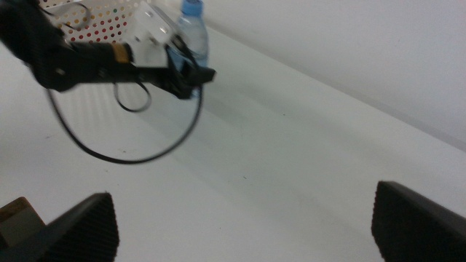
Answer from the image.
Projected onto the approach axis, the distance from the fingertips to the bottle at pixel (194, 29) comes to 38.3 cm.
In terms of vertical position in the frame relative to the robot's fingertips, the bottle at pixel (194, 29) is further up.
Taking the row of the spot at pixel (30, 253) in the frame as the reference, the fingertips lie above it.
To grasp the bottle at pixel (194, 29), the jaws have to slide left.
